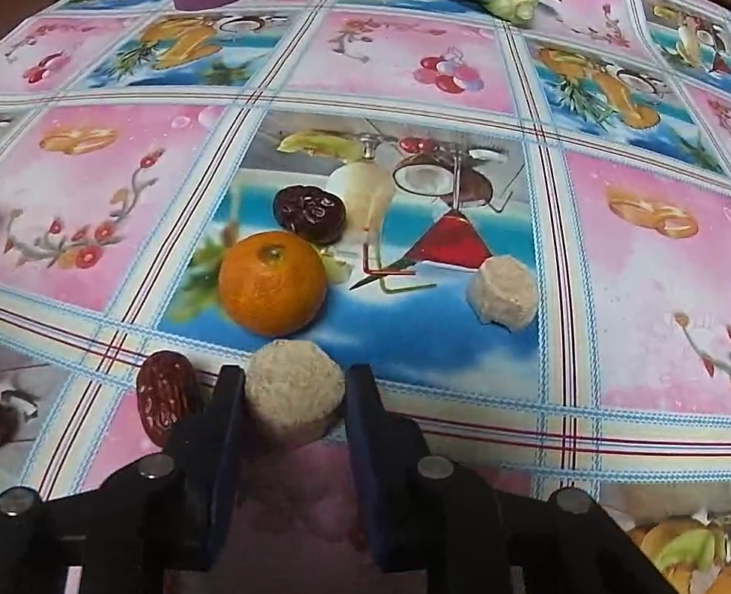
the surface at (609, 494) z distance from camera: 115mm
camera-to-surface at (126, 393) distance: 126mm
farther-by the surface at (591, 167) vs the surface at (486, 365): 59mm
depth to the surface at (619, 172): 198mm
depth of the surface at (557, 14): 328mm
real distance the surface at (591, 167) to the surface at (557, 14): 232mm
camera depth of the surface at (570, 396): 133mm
Euclidean distance the surface at (570, 396) to the surface at (486, 365): 30mm
